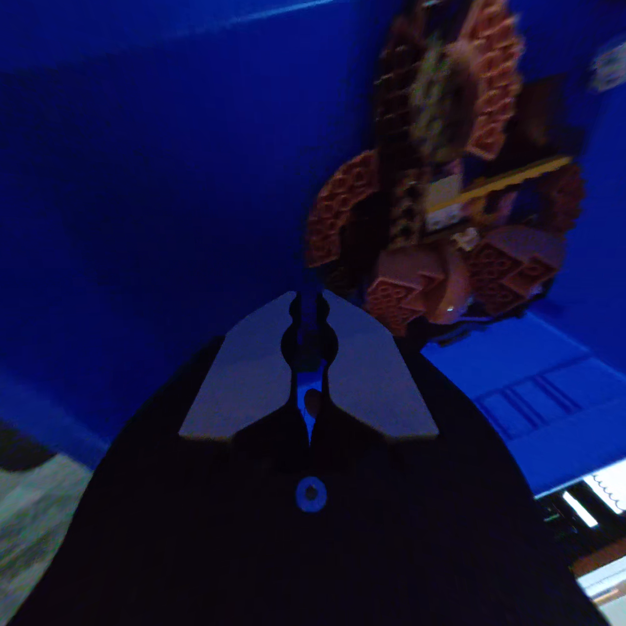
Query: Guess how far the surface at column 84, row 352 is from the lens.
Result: Around 10.8 centimeters
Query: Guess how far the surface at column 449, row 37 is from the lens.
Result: Around 9.0 centimeters
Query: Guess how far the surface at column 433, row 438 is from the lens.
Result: Around 6.3 centimeters
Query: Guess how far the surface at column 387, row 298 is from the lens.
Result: Around 13.3 centimeters
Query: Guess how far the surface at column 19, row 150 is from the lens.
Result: Around 8.6 centimeters
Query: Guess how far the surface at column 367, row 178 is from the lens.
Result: Around 10.7 centimeters
